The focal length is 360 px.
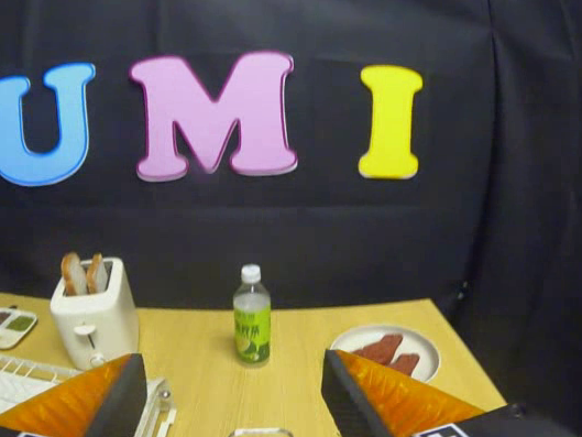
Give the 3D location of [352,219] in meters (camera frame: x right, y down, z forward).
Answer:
(0.143, 0.003, 0.822)

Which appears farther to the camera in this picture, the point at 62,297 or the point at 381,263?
the point at 381,263

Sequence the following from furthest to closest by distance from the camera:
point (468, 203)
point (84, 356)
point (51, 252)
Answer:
1. point (468, 203)
2. point (51, 252)
3. point (84, 356)

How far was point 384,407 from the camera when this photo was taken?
0.099 metres

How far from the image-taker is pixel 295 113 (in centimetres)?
73.0

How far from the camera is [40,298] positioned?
705 millimetres

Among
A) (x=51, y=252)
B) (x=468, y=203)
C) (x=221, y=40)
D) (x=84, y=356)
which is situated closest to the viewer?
(x=84, y=356)

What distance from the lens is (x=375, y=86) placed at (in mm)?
746

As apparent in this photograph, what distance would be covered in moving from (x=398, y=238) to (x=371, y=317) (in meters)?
0.251

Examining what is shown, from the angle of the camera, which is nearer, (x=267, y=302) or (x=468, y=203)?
(x=267, y=302)

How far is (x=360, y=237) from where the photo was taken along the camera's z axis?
0.838 m

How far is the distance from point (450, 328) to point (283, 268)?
0.406 metres

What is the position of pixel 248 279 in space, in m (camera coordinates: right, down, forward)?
(-0.062, 0.103, 0.522)

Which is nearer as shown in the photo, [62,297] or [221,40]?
[62,297]

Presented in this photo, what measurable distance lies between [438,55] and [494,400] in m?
0.841

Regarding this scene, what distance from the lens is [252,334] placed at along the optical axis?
0.533m

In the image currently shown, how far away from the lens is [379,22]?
27.78 inches

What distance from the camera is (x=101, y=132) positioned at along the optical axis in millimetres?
661

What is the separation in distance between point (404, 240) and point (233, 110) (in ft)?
1.748

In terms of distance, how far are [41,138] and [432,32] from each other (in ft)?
3.190

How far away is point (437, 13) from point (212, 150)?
0.702 m

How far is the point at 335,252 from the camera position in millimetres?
837

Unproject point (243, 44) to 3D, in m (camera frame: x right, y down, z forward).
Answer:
(-0.086, -0.418, 0.668)
